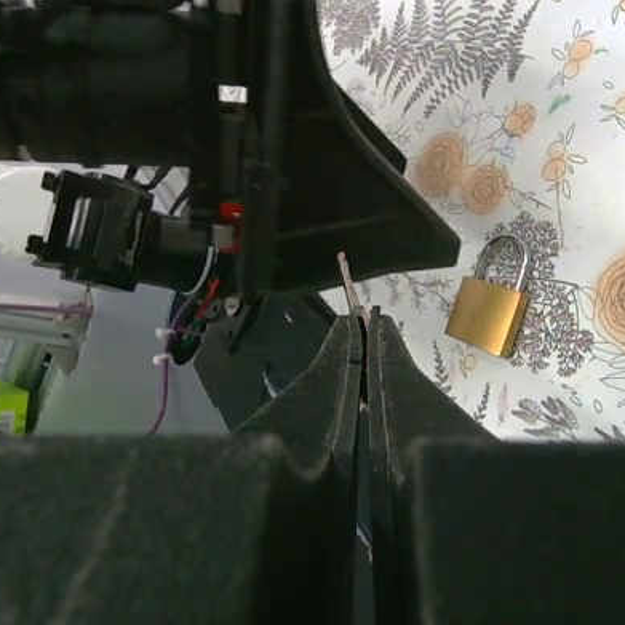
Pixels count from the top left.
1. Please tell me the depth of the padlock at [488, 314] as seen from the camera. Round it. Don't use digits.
thirty centimetres
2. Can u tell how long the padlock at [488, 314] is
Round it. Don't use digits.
six centimetres
